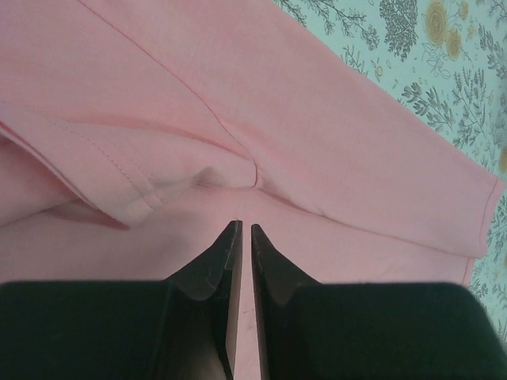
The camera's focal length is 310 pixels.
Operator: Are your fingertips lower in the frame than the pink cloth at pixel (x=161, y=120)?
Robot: yes
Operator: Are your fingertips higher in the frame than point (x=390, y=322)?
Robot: yes
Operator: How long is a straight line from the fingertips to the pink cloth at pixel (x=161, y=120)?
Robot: 6.9 cm
